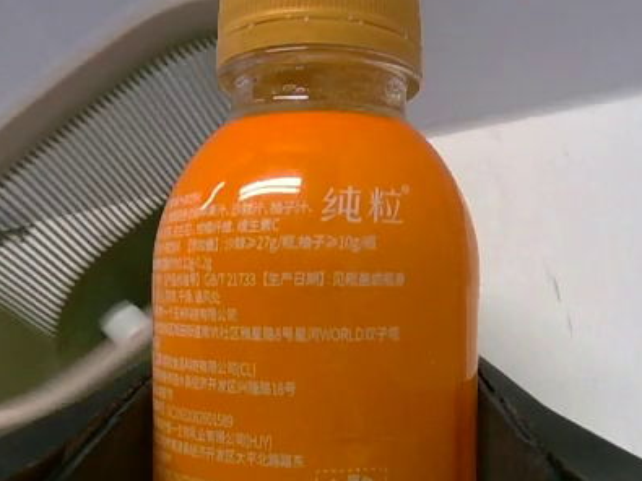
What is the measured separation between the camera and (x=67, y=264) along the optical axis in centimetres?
45.5

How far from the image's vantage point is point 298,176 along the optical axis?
0.101 m

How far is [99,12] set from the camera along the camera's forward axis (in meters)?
0.667

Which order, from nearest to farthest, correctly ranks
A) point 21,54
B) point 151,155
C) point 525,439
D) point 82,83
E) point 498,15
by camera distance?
point 525,439 < point 82,83 < point 151,155 < point 498,15 < point 21,54

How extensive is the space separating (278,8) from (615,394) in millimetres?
435

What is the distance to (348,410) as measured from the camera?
9.4 cm

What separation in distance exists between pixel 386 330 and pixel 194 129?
15.41 inches

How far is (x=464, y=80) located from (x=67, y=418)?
620 mm

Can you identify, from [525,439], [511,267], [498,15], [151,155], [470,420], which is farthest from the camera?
[498,15]

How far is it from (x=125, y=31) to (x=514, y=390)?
0.376 meters

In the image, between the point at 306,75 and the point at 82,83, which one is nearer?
the point at 306,75

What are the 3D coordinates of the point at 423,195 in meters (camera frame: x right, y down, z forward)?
(0.017, -0.007, 0.105)

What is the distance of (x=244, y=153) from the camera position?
0.107m

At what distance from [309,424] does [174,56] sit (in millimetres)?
379

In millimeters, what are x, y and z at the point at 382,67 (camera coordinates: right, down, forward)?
(11, -30, 115)

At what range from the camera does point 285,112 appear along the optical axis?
11.2 cm

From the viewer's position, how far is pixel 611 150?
60.0 cm

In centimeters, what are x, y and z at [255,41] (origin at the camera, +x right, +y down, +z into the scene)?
(-1.1, -3.4, 11.3)

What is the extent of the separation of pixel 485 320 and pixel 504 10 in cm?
28.9

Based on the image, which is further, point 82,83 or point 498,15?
point 498,15

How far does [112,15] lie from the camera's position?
2.191ft

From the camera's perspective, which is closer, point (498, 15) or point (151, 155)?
point (151, 155)

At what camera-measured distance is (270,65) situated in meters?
0.113
